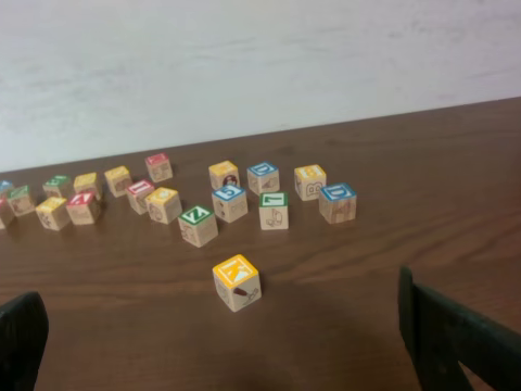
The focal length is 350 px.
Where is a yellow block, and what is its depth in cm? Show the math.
Pixel: (236, 270)
Edge pixels: (220, 279), (250, 263)
Size in the image = sqrt((250 - 220)^2 + (279 - 263)^2) = 34 px
Real size: about 2.9 cm
Depth = focal length * real size / size in the image = 350 * 2.9 / 34 = 29.9 cm
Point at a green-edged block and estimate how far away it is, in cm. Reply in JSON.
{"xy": [197, 213], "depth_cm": 38.3}
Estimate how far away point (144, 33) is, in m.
0.531
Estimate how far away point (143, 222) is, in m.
0.439
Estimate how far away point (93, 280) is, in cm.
36.4
